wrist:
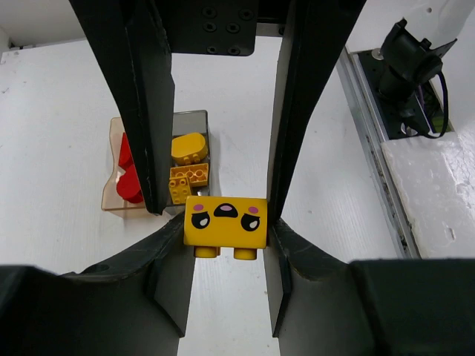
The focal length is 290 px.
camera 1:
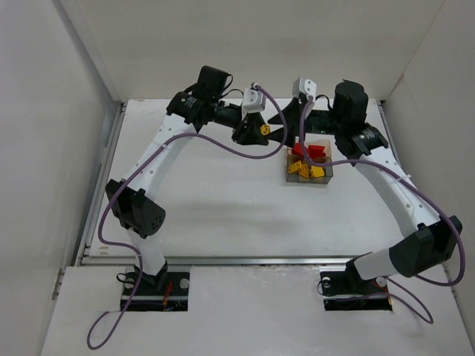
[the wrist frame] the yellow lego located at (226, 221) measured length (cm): 3.3
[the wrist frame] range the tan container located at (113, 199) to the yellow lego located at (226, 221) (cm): 39.1
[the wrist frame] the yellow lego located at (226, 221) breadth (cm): 1.9
